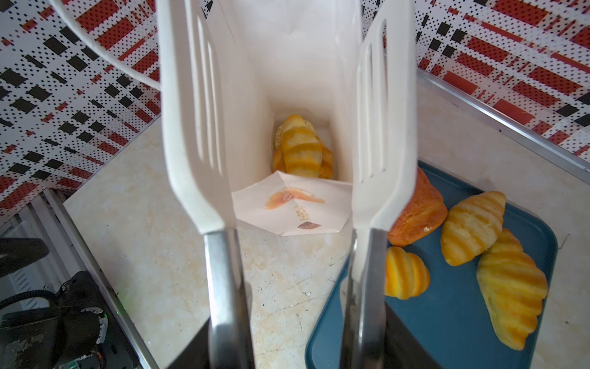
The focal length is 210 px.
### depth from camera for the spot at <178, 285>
About 372 millimeters.

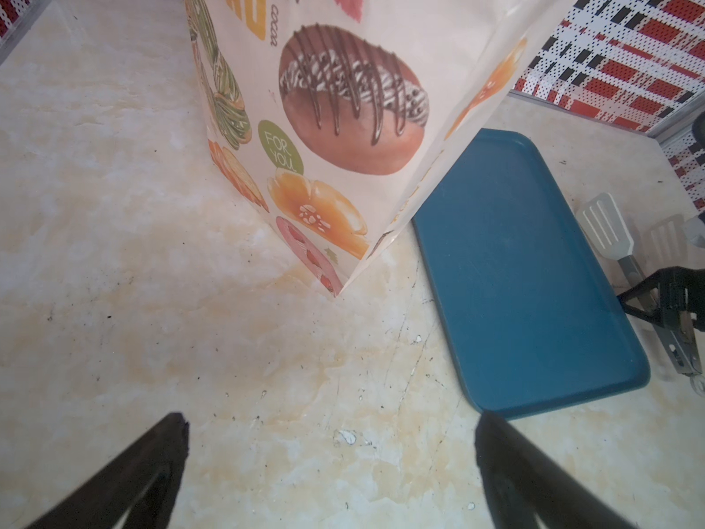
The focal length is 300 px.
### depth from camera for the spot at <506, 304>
About 376 millimeters.

